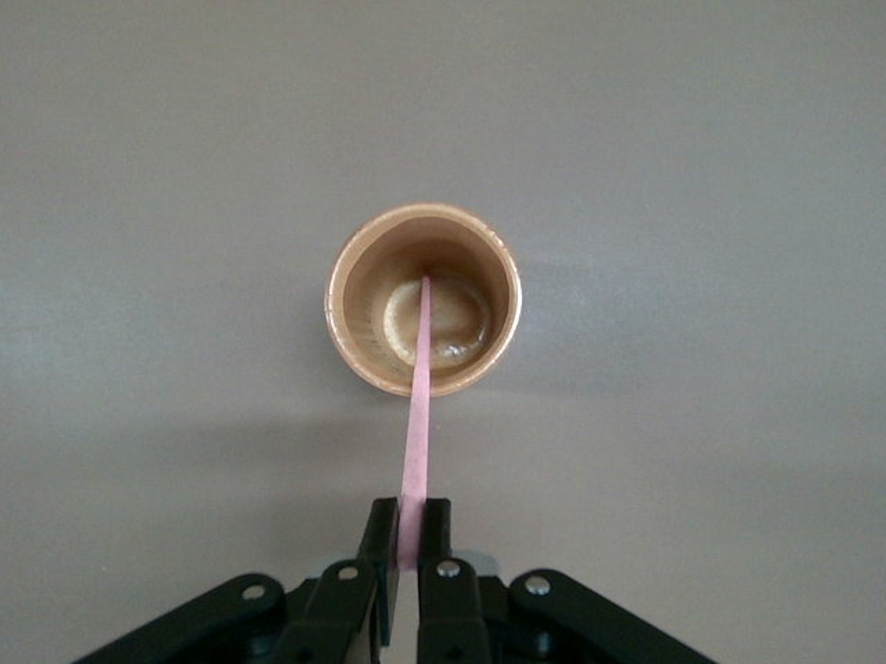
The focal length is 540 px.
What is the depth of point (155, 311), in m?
0.348
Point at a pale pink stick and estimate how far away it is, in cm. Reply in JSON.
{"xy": [413, 491], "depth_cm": 15.9}
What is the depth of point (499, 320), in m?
0.251
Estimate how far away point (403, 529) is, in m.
0.150
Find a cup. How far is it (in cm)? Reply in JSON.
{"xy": [413, 241], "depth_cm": 25.2}
